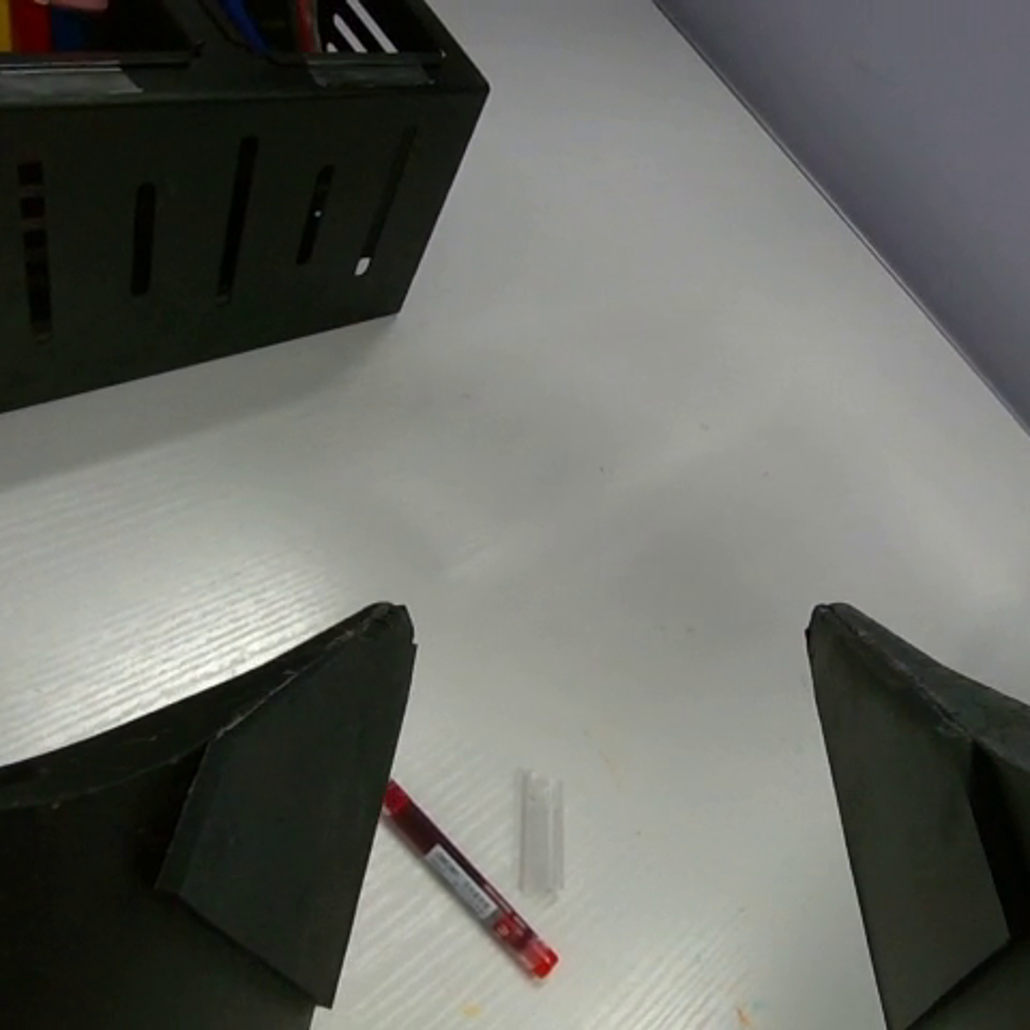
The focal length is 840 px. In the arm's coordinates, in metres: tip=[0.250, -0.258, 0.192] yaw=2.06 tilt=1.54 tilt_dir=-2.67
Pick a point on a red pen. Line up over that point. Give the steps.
Red pen: pixel (428, 837)
Spot straight below the gripper: (373, 866)
Gap right in the image: about 0.015 m
Gap up in the image: about 0.010 m
Image right, in the arm's axes = (cos(yaw), sin(yaw)) = (cos(2.06), sin(2.06)) = (-0.470, 0.883)
Image up, in the arm's axes = (-sin(yaw), cos(yaw)) = (-0.883, -0.470)
Move = gap right * image right + gap up * image up = 0.015 * (-0.470, 0.883) + 0.010 * (-0.883, -0.470) = (-0.016, 0.009) m
Goal = tip + move = (0.250, -0.258) + (-0.016, 0.009) = (0.234, -0.249) m
Distance to move = sqrt((-0.016)^2 + 0.009^2) = 0.018 m
Already lined up (within 0.02 m)? 0.018 < 0.02, so yes
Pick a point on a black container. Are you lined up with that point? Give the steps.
Black container: pixel (174, 198)
Spot straight below the gripper: (373, 866)
Gap right in the image: about -0.118 m
Gap up in the image: about 0.164 m
Image right, in the arm's axes = (cos(yaw), sin(yaw)) = (cos(2.06), sin(2.06)) = (-0.470, 0.883)
Image up, in the arm's axes = (-sin(yaw), cos(yaw)) = (-0.883, -0.470)
Move = gap right * image right + gap up * image up = -0.118 * (-0.470, 0.883) + 0.164 * (-0.883, -0.470) = (-0.089, -0.181) m
Goal = tip + move = (0.250, -0.258) + (-0.089, -0.181) = (0.161, -0.439) m
Distance to move = sqrt((-0.089)^2 + (-0.181)^2) = 0.202 m
Lined up (within 0.02 m)? 0.202 >= 0.02, so no
